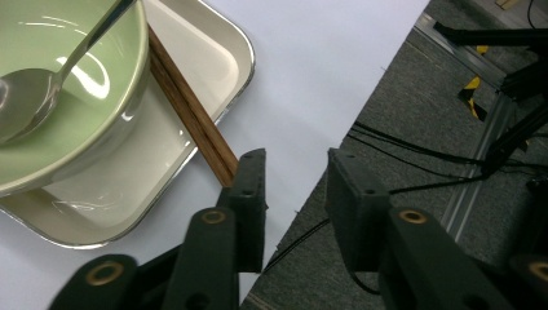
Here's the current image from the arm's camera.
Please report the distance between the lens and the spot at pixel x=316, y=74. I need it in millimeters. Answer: 194 millimeters
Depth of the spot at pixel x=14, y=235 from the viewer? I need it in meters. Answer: 0.14 meters
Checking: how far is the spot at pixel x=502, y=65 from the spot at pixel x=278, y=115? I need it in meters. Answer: 1.25 meters
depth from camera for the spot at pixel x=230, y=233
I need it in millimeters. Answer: 65 millimeters
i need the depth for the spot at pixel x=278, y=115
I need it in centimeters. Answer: 18 centimeters
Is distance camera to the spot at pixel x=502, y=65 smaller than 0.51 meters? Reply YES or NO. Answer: NO
